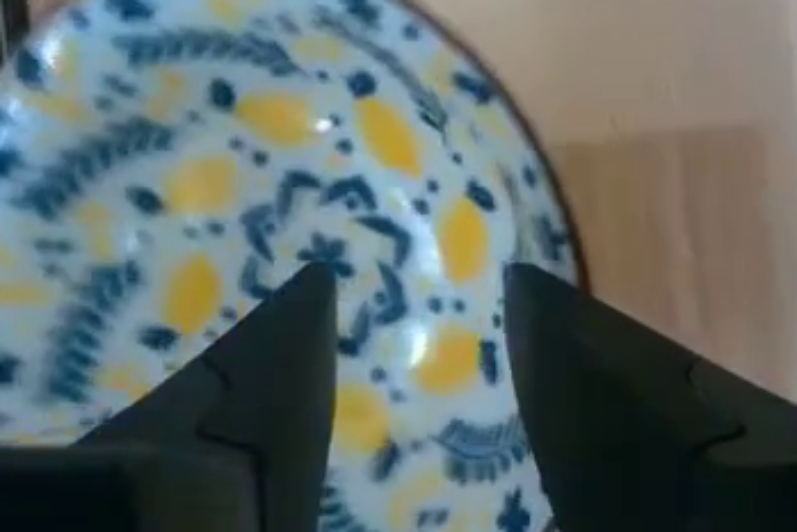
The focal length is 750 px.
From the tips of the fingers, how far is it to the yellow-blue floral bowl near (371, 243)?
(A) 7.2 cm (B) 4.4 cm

B

